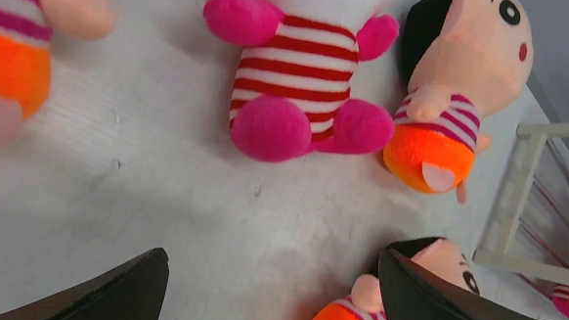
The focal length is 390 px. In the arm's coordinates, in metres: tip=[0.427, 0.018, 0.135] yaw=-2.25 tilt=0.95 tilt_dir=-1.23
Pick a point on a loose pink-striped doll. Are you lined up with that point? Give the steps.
Loose pink-striped doll: at (300, 81)
Going straight down, the gripper lands at: (172, 221)
Offset right in the picture ≈ 0.054 m
Offset up in the picture ≈ 0.082 m
Picture right, in the arm's axes = (cos(yaw), sin(yaw)) = (cos(-2.25), sin(-2.25)) = (-0.628, -0.778)
Picture up, in the arm's axes = (-sin(yaw), cos(yaw)) = (0.778, -0.628)
Move = offset right × picture right + offset up × picture up = 0.054 × (-0.628, -0.778) + 0.082 × (0.778, -0.628) = (0.030, -0.094) m
Target = tip + move = (0.427, 0.018) + (0.030, -0.094) = (0.457, -0.076) m
Distance to move = √(0.030² + (-0.094)²) = 0.099 m
Lined up (within 0.02 m)? 0.099 ≥ 0.02, so no
